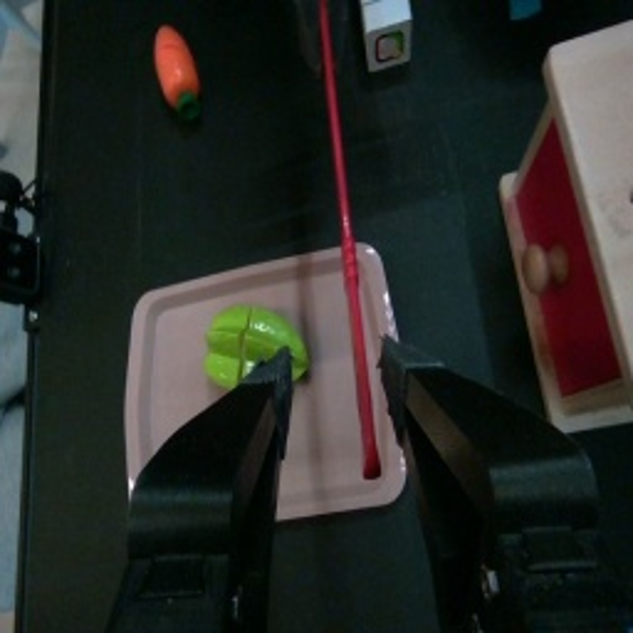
Distance of point <584, 485> from camera < 100 millimetres?
Yes.
Could you estimate how far point <263, 203> is from the camera?
About 355 millimetres.
What depth would a depth sensor at the camera report for point <349, 530>?
About 282 millimetres.
Let me know the depth of point <144, 72>.
About 418 millimetres.
Compute the depth of point <339, 315> in camera coordinates.
About 316 millimetres.
distance from point <263, 203> to point <339, 315>?
About 109 millimetres.
What distance is point <416, 297> from the camera at?
About 310 millimetres.
What's the length of the vector from point <349, 530> to point <416, 297>?
About 142 millimetres.
